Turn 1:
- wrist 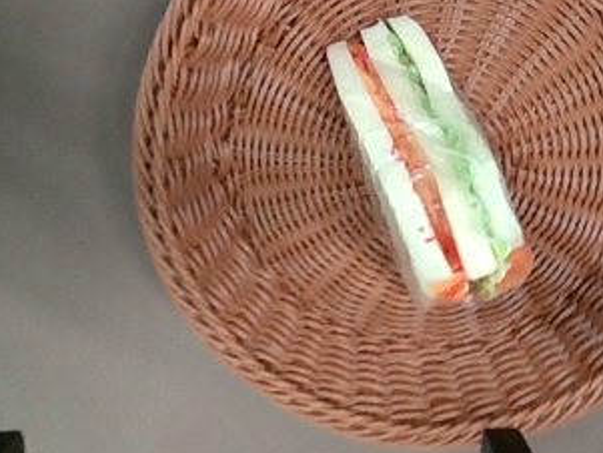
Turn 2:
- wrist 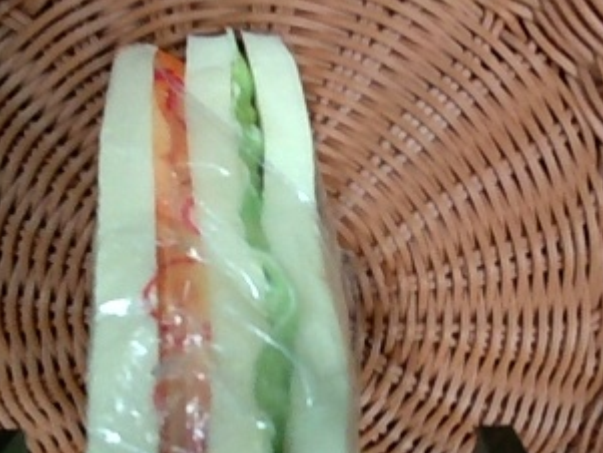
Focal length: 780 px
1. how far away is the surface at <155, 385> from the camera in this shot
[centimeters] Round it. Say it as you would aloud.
fourteen centimetres
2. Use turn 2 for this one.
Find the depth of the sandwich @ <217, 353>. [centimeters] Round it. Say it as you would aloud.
fifteen centimetres
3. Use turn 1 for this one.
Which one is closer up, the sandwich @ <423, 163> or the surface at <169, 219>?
the sandwich @ <423, 163>
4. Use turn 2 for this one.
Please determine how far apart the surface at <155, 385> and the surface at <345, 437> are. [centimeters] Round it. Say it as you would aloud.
four centimetres
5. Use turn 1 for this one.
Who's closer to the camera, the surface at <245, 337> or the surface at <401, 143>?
the surface at <401, 143>
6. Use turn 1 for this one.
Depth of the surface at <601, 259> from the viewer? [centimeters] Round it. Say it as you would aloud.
forty-one centimetres
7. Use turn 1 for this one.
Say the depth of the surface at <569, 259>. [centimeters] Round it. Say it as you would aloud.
forty-one centimetres
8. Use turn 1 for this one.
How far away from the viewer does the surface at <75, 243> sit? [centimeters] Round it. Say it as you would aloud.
forty-six centimetres
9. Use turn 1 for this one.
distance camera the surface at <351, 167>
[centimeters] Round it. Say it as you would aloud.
forty-one centimetres
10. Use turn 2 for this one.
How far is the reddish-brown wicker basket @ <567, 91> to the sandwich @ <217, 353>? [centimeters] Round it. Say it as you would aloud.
thirteen centimetres
